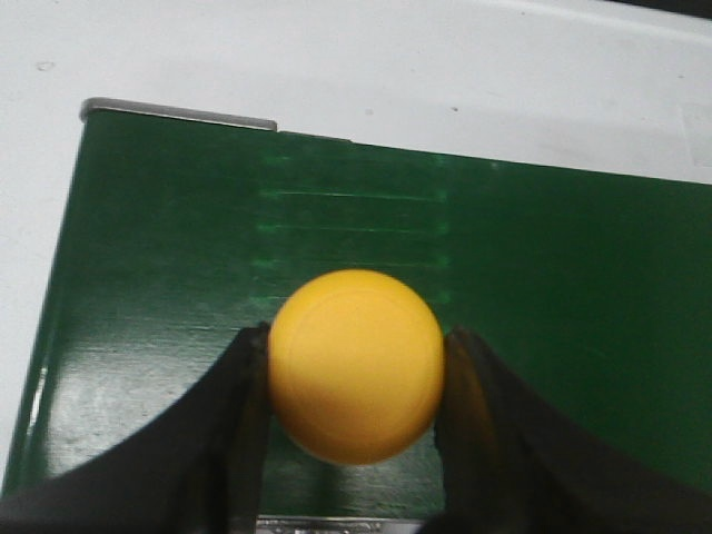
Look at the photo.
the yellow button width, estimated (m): 0.04
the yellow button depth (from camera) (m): 0.11
